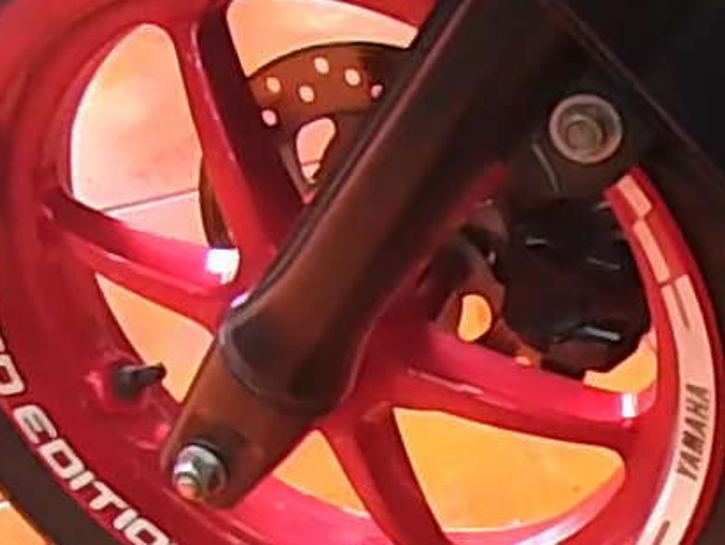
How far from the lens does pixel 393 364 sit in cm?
41.9

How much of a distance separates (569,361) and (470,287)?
0.06 meters

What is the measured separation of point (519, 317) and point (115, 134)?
0.44m

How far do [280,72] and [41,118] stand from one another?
103 millimetres

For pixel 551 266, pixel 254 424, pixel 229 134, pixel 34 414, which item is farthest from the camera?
pixel 34 414

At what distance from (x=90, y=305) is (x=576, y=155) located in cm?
31.5

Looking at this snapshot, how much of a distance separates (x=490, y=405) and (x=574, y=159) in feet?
0.55

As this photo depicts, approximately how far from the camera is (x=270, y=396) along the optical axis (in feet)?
1.15

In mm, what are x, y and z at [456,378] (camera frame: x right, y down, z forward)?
(36, 41, 425)

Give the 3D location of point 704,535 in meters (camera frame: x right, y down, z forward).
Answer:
(0.121, 0.093, 0.394)

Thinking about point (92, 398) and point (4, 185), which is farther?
point (92, 398)

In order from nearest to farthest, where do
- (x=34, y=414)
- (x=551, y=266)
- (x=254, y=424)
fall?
(x=254, y=424), (x=551, y=266), (x=34, y=414)

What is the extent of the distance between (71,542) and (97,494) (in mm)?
36

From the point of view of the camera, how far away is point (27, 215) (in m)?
0.48

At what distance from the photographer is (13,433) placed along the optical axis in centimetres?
52.5

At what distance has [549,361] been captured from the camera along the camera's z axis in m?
0.49

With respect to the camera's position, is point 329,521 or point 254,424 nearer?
point 254,424

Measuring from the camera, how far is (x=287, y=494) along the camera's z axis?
22.37 inches

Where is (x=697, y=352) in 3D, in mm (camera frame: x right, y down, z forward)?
(108, 26, 361)

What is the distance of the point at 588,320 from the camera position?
0.47 m

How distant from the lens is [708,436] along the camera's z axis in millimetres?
372

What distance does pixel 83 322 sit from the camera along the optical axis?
0.52 m

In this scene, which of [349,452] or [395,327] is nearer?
[395,327]
